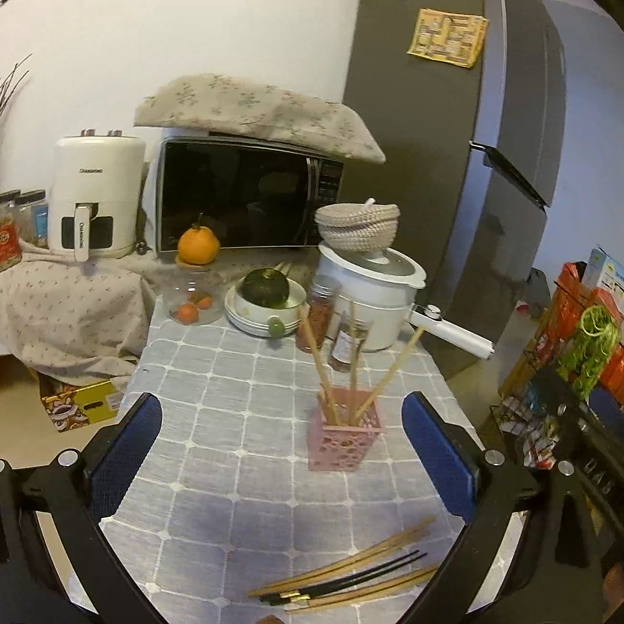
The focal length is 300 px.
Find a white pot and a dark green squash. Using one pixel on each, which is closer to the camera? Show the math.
White pot: at (372, 298), depth ≈ 53.6 cm
Dark green squash: at (267, 288), depth ≈ 59.1 cm
Comparison: 53.6 < 59.1
Answer: white pot
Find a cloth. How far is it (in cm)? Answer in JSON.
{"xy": [211, 432], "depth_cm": 39.0}
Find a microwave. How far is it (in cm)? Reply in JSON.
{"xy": [243, 192], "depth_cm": 61.6}
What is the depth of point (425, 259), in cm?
72.9
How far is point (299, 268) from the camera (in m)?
0.828
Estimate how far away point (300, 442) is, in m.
0.402
